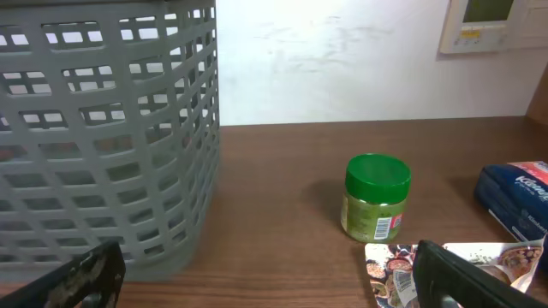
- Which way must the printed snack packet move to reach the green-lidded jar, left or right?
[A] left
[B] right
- A
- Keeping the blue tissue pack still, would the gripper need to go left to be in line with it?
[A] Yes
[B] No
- B
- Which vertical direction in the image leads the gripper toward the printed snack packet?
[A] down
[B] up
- A
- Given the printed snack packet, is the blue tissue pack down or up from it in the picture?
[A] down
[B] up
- B
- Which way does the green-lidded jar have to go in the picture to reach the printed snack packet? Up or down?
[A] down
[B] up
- A
